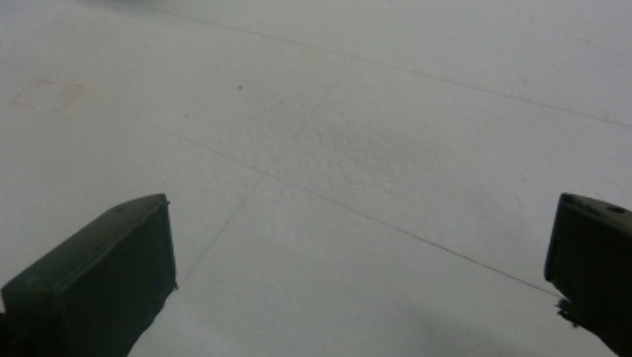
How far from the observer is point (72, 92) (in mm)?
245

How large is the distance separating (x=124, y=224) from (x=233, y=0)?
0.254m

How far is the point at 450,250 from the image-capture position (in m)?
0.149

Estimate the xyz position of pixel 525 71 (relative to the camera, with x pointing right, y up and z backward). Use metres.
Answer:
(0.112, 0.057, -0.198)

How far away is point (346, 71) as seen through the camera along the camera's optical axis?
219mm

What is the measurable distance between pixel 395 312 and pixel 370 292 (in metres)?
0.012

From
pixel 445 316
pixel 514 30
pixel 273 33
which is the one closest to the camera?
pixel 445 316

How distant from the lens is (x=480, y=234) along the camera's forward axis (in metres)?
0.151

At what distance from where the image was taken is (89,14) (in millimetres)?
300

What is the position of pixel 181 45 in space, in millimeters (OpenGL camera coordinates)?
(-91, 90, -258)

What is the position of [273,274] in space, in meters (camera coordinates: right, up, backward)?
(-0.017, -0.040, -0.155)

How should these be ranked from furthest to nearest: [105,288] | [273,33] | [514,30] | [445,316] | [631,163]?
[273,33], [514,30], [631,163], [445,316], [105,288]

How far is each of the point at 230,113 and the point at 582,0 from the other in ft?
0.730

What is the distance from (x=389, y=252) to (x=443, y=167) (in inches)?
1.94

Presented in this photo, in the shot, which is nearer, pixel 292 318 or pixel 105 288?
pixel 105 288

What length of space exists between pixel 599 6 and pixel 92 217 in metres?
0.305

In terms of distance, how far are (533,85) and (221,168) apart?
0.544 feet

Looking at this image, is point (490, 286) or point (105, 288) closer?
point (105, 288)

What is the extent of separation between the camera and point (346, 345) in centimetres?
13.5

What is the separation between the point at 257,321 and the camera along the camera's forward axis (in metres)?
0.145

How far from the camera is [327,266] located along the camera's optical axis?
154mm

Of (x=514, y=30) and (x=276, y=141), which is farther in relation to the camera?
(x=514, y=30)

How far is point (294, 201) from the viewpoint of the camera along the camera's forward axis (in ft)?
0.569
